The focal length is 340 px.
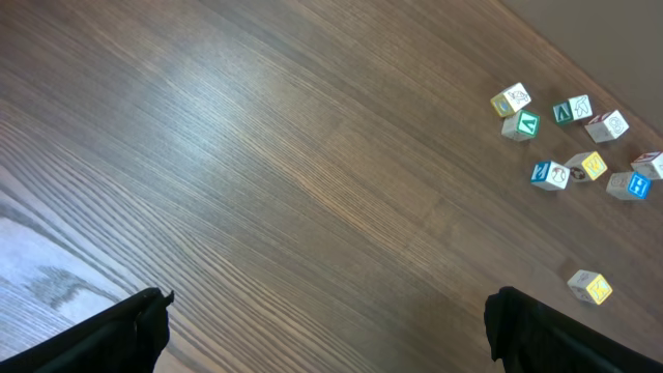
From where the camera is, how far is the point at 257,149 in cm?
41.7

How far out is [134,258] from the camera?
387mm

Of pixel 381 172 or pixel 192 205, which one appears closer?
pixel 192 205

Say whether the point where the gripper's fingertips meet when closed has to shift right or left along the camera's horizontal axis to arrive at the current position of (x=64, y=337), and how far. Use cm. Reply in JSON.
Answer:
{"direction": "left", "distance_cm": 5.1}

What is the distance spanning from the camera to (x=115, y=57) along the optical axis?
15.76 inches

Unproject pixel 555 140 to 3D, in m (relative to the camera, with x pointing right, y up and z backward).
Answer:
(0.324, 0.068, -0.483)

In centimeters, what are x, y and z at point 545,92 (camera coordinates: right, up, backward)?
(31.2, 13.8, -48.7)

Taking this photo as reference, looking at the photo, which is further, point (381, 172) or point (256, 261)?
point (381, 172)

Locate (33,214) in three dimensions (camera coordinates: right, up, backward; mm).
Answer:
(-336, -31, -375)

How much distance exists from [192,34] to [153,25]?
46 millimetres

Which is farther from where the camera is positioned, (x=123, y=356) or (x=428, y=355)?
(x=428, y=355)

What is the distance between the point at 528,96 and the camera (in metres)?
0.447

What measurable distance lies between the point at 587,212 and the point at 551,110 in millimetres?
157

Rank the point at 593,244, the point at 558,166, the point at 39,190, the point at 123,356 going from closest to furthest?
the point at 123,356 → the point at 39,190 → the point at 558,166 → the point at 593,244

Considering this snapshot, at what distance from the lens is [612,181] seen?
483mm

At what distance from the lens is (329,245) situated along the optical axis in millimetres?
421

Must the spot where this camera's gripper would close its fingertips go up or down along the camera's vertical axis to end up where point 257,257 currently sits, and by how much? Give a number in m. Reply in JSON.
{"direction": "down", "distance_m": 0.051}

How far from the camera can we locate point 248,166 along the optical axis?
0.414 m

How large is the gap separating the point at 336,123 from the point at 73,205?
32.4 centimetres

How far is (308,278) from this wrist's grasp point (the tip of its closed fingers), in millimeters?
330

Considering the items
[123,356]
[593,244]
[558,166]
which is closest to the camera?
[123,356]

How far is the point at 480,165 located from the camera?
0.461m

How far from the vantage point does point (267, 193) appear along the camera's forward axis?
0.415 meters

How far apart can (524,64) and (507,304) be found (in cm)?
50.6

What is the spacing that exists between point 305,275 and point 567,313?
37.0 cm

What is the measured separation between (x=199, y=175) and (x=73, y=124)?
15.5 cm

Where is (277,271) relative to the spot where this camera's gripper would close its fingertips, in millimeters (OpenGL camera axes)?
(-66, -69, -314)
